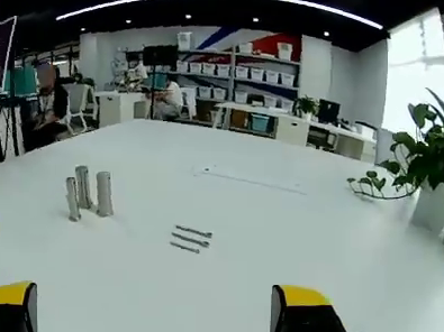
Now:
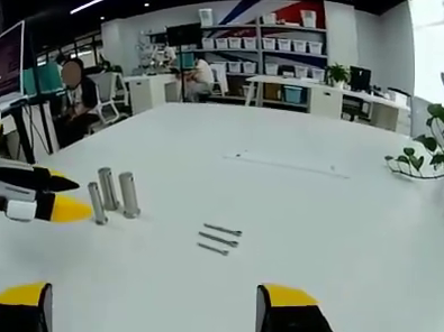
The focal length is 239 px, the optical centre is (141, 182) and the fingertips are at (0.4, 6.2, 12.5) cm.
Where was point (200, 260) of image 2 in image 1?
[173, 260]
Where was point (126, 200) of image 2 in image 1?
[101, 198]
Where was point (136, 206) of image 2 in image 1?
[110, 206]
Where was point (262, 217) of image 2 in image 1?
[232, 223]
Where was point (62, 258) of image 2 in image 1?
[38, 252]
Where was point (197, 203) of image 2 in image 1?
[168, 208]
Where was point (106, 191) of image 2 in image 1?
[81, 189]
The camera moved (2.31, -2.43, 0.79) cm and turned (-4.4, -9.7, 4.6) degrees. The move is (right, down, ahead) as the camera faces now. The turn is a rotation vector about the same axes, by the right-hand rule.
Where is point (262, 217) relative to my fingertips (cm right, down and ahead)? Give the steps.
Match in image 1: (232, 223)
Lens distortion: too large to triangulate
Depth ≈ 30.0 cm
Right of the camera ≈ 16.9 cm
Down from the camera ≈ 4.9 cm
From the fingertips = (right, down, depth) - fingertips = (16.9, 4.9, 30.0) - (0.4, 6.2, 12.5) = (16.5, -1.3, 17.5) cm
Would closing now pinch that exact spot? no
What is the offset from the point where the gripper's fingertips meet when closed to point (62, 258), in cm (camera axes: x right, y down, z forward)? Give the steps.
Match in image 1: (38, 252)
Lens distortion: too large to triangulate
Depth ≈ 27.9 cm
Right of the camera ≈ -10.0 cm
Down from the camera ≈ 9.7 cm
From the fingertips = (right, down, depth) - fingertips = (-10.0, 9.7, 27.9) - (0.4, 6.2, 12.5) = (-10.4, 3.5, 15.4) cm
Would closing now pinch that exact spot? no
